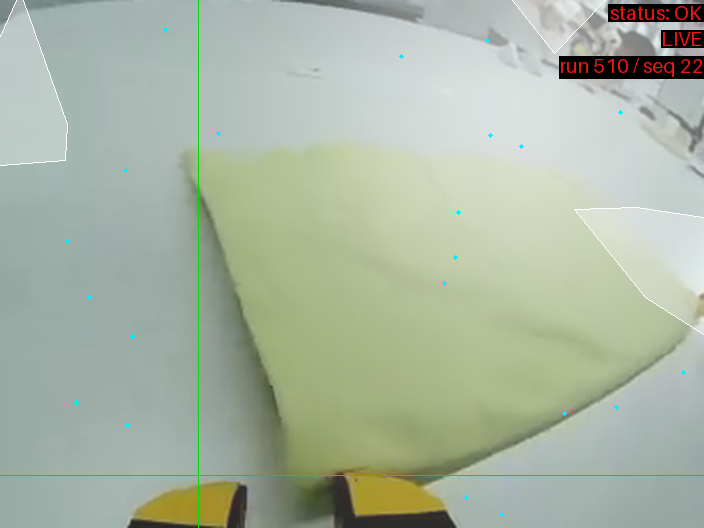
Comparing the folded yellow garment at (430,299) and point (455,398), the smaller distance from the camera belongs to point (455,398).
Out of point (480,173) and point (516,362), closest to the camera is point (516,362).
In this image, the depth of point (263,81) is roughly 38.3cm.
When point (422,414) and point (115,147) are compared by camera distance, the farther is point (115,147).
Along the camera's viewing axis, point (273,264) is 18.3cm out.
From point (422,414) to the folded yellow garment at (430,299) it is 6.2cm.
